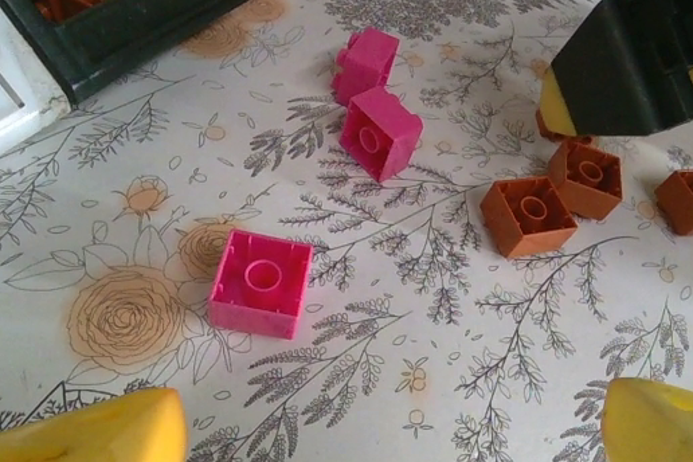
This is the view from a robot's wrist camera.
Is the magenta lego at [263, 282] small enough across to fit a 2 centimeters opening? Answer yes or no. no
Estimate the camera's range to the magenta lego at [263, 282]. It's 19.1 centimeters away.
